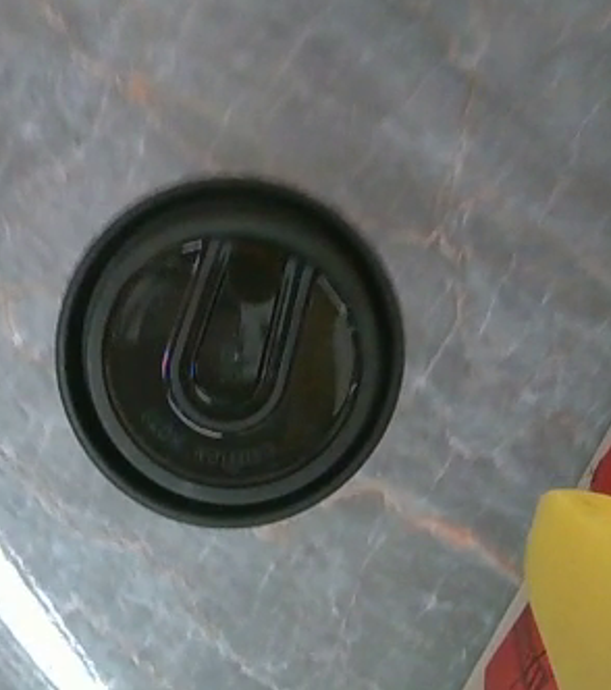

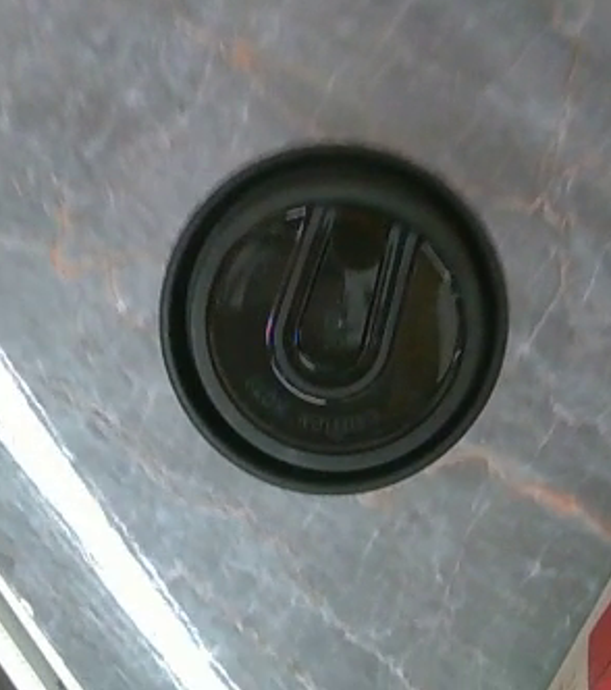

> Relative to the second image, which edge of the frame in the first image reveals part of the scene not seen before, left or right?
right
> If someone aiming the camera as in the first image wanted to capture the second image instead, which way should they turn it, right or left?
left
